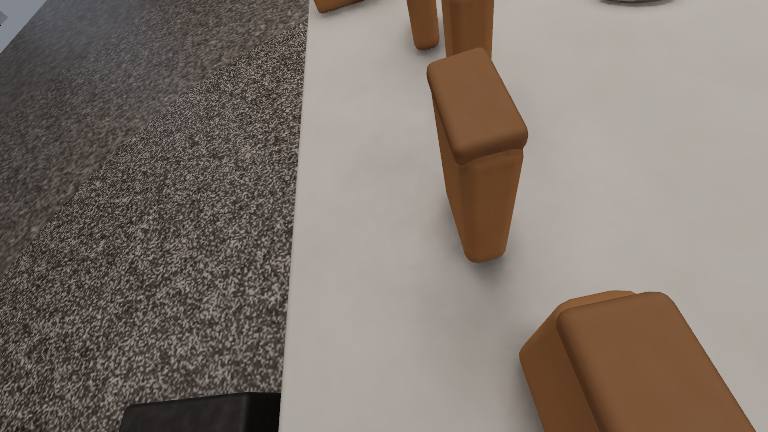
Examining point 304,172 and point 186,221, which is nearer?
point 304,172

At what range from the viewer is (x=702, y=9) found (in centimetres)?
66.9

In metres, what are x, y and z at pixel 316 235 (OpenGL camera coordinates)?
(-0.132, -0.038, -0.633)

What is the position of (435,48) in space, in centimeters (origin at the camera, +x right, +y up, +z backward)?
(13.1, 42.5, -82.0)

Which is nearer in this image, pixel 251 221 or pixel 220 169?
pixel 251 221

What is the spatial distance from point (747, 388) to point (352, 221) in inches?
22.87

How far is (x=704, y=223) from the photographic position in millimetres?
475

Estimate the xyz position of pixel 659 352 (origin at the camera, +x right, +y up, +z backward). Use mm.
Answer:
(161, -80, -188)

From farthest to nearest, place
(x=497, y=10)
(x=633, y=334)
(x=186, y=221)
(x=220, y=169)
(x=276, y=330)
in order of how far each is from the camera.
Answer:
(x=220, y=169) → (x=186, y=221) → (x=276, y=330) → (x=497, y=10) → (x=633, y=334)

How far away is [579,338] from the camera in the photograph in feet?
0.66

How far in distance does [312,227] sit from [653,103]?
679mm

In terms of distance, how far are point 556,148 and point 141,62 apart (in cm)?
361.5

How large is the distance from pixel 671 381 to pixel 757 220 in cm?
47.3

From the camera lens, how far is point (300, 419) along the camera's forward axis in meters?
0.48

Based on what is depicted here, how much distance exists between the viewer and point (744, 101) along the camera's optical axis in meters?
0.55

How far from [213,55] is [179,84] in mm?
363

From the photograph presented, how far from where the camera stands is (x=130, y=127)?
2.41m

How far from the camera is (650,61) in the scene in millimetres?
638

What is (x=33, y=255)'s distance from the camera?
1.97 m

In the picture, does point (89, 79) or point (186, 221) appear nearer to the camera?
point (186, 221)

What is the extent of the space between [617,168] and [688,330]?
17.47 inches

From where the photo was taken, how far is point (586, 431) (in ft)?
0.74

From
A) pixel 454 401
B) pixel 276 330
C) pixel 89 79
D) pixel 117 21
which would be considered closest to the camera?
pixel 454 401
